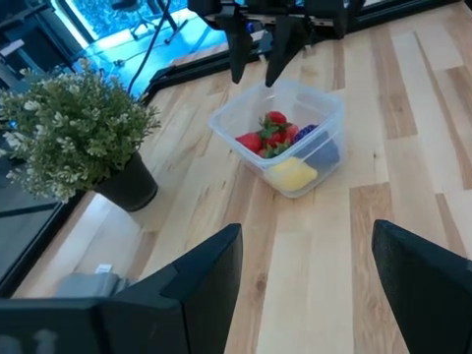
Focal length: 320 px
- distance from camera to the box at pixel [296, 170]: 36.4 cm
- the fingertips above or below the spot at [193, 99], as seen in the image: below
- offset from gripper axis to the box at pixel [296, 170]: 1.2 cm to the right; 5.8 cm down
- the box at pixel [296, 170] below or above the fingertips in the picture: above
